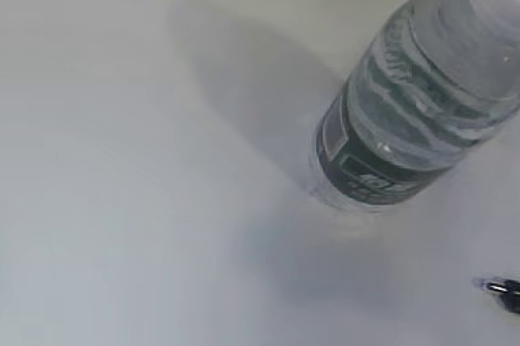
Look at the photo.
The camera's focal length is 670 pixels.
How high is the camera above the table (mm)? 338
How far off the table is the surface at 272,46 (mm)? 0
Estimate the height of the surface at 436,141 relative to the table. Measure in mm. 104
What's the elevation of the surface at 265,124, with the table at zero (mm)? 0
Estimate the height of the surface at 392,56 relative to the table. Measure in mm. 120
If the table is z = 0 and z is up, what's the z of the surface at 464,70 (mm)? 139
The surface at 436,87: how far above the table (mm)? 128
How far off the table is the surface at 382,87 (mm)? 109
